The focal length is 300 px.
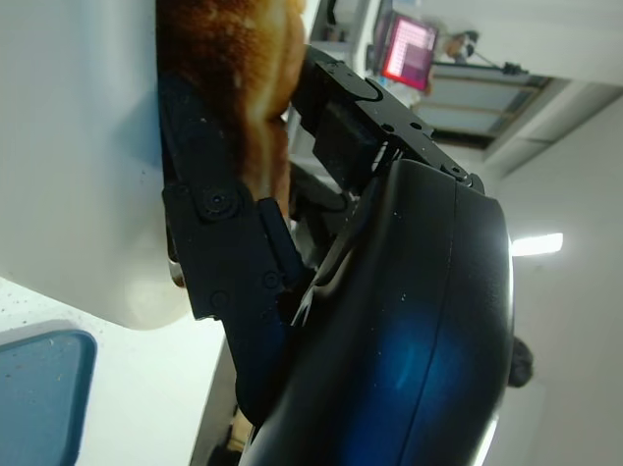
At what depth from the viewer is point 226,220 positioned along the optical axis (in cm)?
7.1

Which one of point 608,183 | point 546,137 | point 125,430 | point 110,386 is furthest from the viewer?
point 546,137

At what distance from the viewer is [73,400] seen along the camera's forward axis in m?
0.258

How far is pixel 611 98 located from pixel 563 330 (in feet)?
7.233

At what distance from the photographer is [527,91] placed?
127.95 inches

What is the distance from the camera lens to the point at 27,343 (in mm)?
210

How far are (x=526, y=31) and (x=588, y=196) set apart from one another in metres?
1.561

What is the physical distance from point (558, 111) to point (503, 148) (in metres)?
0.772

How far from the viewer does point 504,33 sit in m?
2.390

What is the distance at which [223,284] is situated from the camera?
0.228 ft

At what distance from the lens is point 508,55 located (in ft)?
8.546

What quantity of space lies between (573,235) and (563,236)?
0.109 meters

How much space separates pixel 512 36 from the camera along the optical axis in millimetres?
2406

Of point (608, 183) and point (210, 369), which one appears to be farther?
point (608, 183)

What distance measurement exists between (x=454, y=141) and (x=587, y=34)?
2.214m

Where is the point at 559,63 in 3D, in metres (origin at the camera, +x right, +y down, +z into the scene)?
(2.157, -1.478, 2.548)

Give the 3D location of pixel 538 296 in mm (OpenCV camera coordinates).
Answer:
(2248, 631, 2989)

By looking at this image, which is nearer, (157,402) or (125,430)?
(125,430)

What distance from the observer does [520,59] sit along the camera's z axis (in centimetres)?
261.4

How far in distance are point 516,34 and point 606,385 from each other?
2.764m

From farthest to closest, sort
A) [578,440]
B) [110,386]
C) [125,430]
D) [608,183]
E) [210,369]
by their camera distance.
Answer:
1. [608,183]
2. [578,440]
3. [210,369]
4. [125,430]
5. [110,386]

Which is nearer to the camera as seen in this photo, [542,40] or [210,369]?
[210,369]

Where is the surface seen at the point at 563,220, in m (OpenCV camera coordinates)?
(2.458, -0.126, 2.934)
